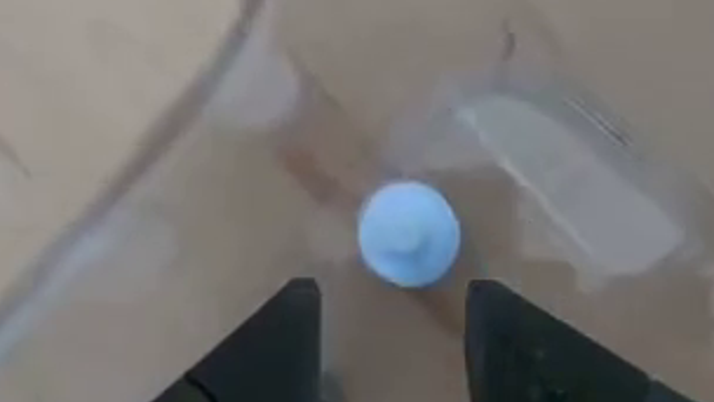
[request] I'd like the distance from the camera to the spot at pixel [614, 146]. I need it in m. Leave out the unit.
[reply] 0.165
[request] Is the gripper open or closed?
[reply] It is open.
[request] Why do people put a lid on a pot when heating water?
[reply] A lid traps heat and steam, so the water boils sooner.
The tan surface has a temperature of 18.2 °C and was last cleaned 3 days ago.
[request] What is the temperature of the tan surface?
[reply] The tan surface is at 18.2 °C.
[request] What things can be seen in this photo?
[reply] There is a round light blue object, a pale elongated object, a curved line, and two dark gripper fingers over a tan surface.
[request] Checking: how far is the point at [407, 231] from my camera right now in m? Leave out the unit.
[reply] 0.162
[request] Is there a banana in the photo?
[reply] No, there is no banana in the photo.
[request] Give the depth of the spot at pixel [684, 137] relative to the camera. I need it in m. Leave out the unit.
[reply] 0.163
